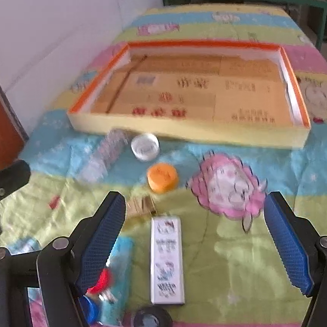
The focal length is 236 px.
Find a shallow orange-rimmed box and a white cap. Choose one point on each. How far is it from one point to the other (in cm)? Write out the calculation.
Shallow orange-rimmed box: pixel (185, 131), depth ≈ 26.2 cm
White cap: pixel (145, 146), depth ≈ 26.0 cm
Difference in the image plane ≈ 4.7 cm
Depth difference = 26.2 - 26.0 = 0.2 cm
Straight-line distance = √(difference in the image plane² + depth difference²) = √(4.7² + 0.2²) = 4.7 cm
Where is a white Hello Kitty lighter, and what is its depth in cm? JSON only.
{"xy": [167, 260], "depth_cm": 16.7}
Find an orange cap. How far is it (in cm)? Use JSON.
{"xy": [162, 176], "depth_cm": 22.6}
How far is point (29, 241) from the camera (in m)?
0.18
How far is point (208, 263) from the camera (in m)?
0.17
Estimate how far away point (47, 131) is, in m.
0.30
